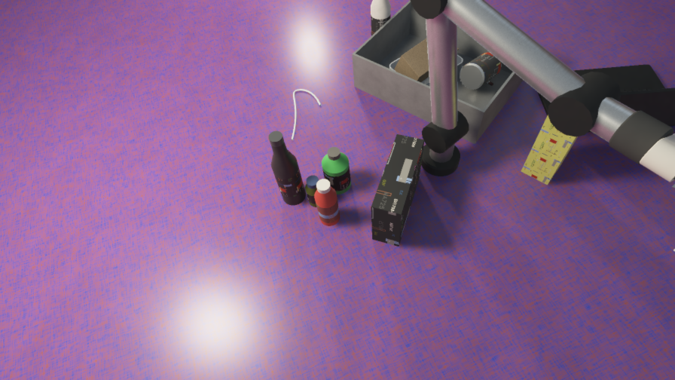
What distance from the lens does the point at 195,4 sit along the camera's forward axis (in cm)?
158.5

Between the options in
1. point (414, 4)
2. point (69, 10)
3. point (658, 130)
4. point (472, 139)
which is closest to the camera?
point (658, 130)

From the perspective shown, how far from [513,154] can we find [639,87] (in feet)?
1.408

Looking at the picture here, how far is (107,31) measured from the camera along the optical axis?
1.537 m

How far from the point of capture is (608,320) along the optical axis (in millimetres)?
842

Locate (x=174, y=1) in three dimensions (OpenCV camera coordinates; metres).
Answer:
(-0.626, -0.725, 1.609)

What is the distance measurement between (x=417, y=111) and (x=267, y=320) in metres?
0.676

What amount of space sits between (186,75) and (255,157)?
1.457 feet

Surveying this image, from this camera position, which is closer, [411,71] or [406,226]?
[406,226]

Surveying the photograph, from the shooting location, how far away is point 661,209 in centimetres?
96.4

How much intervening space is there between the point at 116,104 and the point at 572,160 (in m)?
1.327

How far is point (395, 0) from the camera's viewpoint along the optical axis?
149.0 centimetres

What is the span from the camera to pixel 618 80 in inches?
46.28

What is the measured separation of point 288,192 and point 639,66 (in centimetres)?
106.2

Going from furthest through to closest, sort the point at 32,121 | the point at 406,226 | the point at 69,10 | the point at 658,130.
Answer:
the point at 69,10 → the point at 32,121 → the point at 406,226 → the point at 658,130

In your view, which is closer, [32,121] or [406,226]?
[406,226]

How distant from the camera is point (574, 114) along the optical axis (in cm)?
66.4

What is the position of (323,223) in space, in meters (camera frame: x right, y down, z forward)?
(-0.034, 0.081, 1.012)

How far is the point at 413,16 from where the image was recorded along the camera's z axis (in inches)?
51.94

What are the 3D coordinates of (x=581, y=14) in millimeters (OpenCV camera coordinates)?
(792, -569, 1361)

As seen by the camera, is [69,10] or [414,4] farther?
[69,10]

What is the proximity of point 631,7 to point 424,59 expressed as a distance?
0.797 metres

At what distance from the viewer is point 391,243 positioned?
3.178 feet
